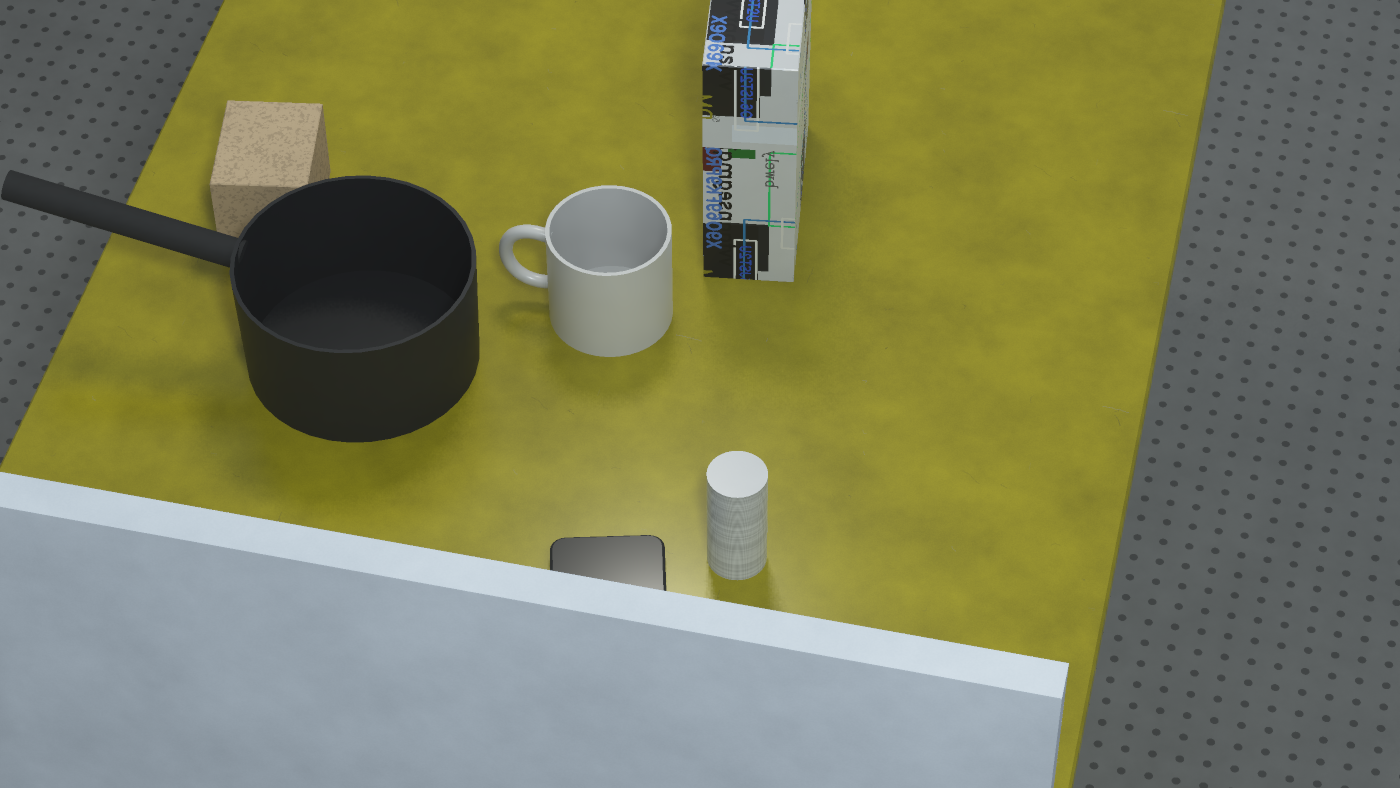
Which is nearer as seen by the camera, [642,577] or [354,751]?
[354,751]

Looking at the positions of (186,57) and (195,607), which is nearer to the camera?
(195,607)

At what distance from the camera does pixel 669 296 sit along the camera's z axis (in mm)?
2459

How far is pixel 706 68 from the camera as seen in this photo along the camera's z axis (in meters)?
2.357

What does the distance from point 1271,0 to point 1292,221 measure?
0.330 m

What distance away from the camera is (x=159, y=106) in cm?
358.7

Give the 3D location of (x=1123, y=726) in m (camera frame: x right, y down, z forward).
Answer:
(0.373, 0.293, 3.056)

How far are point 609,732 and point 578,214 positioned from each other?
889 mm

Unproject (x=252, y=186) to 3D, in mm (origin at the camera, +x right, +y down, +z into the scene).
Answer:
(-320, -148, 2477)

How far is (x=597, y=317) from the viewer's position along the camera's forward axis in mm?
2430

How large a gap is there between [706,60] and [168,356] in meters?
0.444

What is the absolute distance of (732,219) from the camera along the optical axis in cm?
246.4

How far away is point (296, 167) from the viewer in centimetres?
248.8

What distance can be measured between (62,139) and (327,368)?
1.295 m

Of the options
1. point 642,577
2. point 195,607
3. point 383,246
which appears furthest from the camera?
point 383,246

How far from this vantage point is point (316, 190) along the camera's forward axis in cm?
244.5

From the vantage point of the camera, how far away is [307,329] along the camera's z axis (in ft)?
8.114
